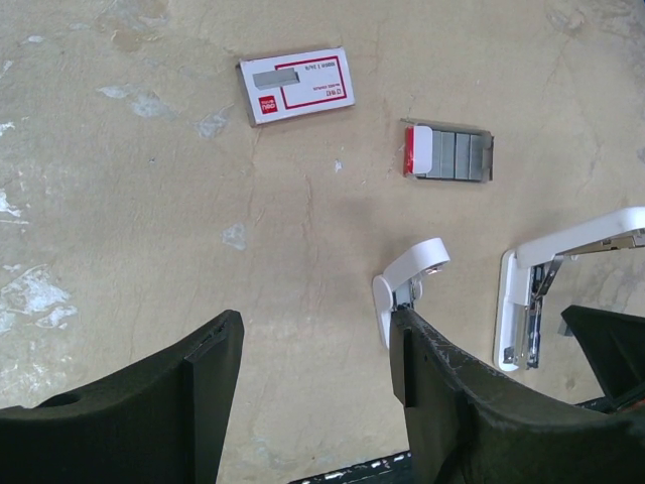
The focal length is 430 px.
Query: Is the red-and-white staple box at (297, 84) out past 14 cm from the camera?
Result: Yep
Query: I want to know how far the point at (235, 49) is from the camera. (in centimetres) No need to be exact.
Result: 27 cm
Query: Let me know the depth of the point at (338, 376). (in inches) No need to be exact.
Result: 12 in
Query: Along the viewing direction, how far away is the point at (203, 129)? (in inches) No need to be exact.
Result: 11 in
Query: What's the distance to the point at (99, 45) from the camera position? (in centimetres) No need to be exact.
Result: 24 cm
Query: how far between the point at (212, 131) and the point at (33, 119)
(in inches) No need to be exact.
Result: 4 in
